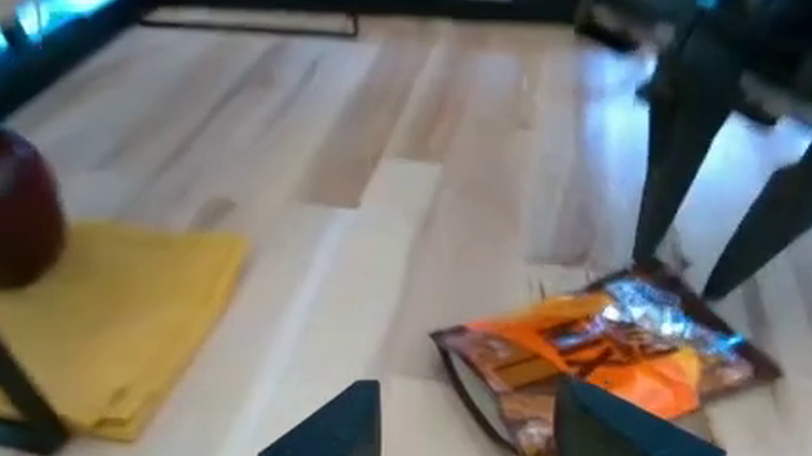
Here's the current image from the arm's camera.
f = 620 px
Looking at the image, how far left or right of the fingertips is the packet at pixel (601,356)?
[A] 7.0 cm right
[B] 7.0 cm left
A
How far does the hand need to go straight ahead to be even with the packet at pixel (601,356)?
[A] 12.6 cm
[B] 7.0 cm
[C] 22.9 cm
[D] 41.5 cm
A
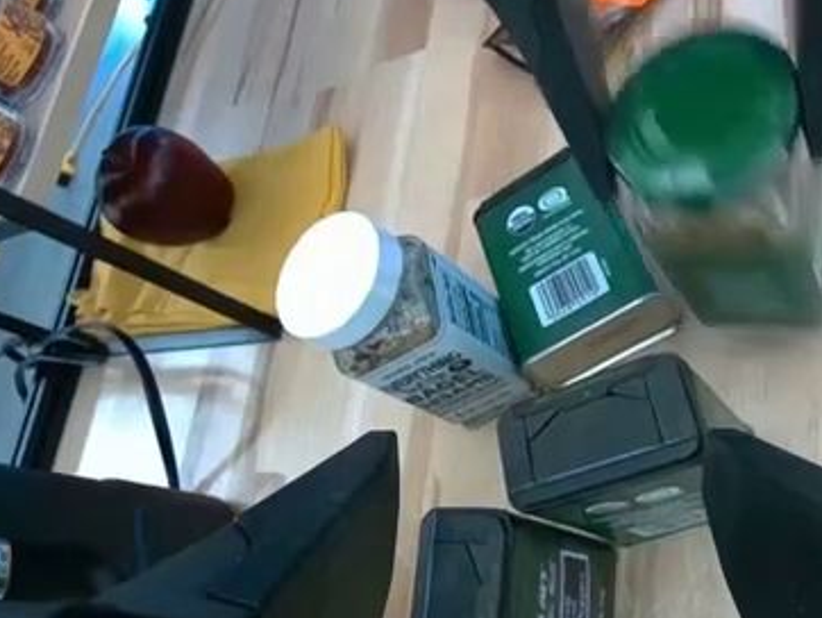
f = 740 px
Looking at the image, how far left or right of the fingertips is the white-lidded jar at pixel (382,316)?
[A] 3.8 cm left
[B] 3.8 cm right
A
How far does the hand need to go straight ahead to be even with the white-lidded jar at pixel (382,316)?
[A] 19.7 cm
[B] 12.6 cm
B
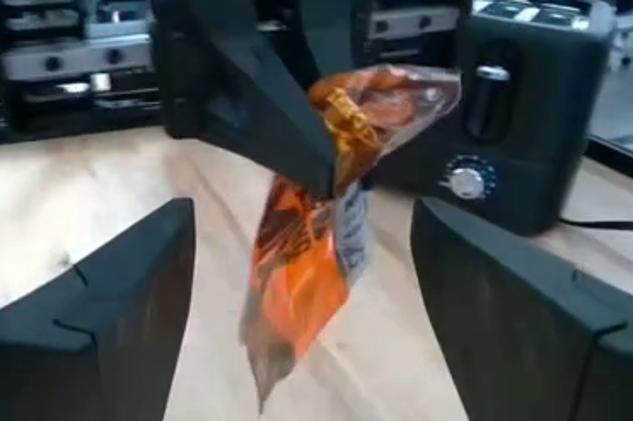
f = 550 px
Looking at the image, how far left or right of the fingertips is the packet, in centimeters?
0.7 cm right
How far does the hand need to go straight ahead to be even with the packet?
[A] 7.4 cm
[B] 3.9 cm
B
